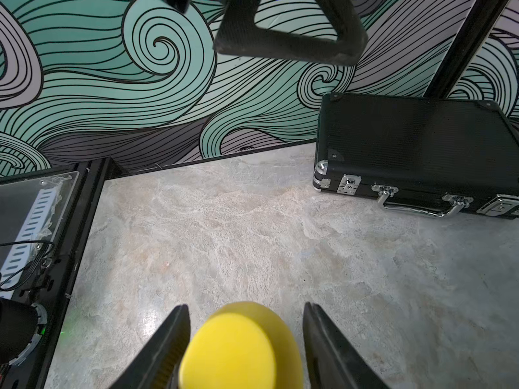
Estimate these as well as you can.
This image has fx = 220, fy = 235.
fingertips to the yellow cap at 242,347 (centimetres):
3.2
